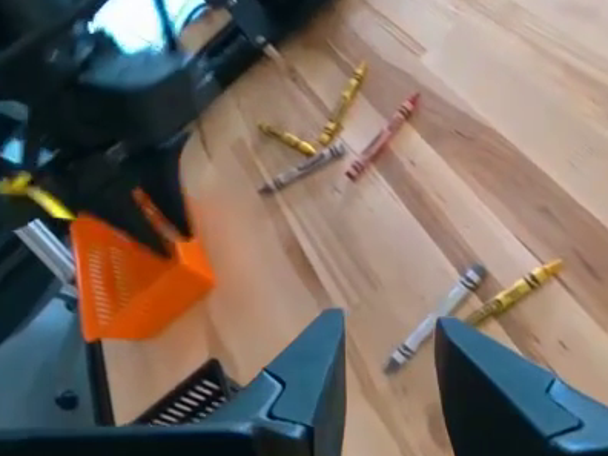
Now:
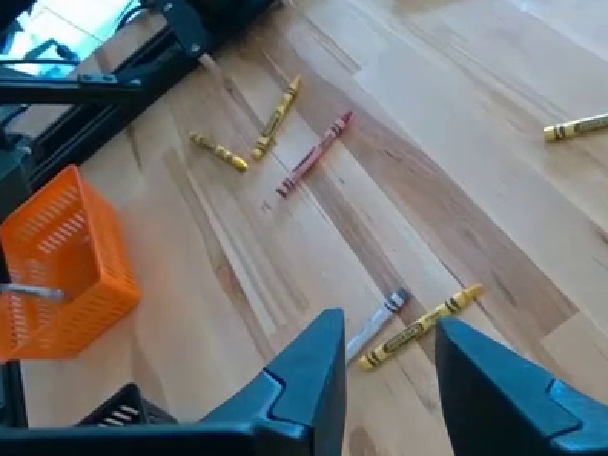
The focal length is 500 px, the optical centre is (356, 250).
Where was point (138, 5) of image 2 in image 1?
[203, 2]
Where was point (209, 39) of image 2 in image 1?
[273, 30]
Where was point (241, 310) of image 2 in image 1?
[314, 291]
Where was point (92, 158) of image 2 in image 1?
hidden
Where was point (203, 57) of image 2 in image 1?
[267, 48]
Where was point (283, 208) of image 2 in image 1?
[352, 191]
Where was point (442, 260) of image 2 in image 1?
[519, 237]
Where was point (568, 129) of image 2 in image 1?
out of view
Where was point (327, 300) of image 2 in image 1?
[399, 279]
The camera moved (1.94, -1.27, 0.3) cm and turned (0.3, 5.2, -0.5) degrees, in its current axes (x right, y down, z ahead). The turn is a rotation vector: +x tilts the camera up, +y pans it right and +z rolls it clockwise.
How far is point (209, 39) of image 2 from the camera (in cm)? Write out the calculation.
In image 1: (273, 30)
Lens distortion: small
With the camera's turn undone = (273, 30) rotated by (-0.3, -5.2, 0.5) degrees = (228, 28)
Parallax in x = 228 − 209 = 19 px
Pixels from centre = 228 − 356 = -128 px
Depth = (focal length × move right − pixels from centre × move ahead) ÷ parallax = (500 × 1.94 − (-128) × 0.3) ÷ 19 = (970 − (-38.4)) ÷ 19 = 1008.4 ÷ 19 = 53.1 cm
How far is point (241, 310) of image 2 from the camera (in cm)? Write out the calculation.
In image 1: (314, 291)
Lens distortion: small
With the camera's turn undone = (314, 291) rotated by (-0.3, -5.2, 0.5) degrees = (267, 294)
Parallax in x = 267 − 241 = 26 px
Pixels from centre = 267 − 356 = -89 px
Depth = (focal length × move right − pixels from centre × move ahead) ÷ parallax = (500 × 1.94 − (-89) × 0.3) ÷ 26 = (970 − (-26.7)) ÷ 26 = 996.7 ÷ 26 = 38.3 cm
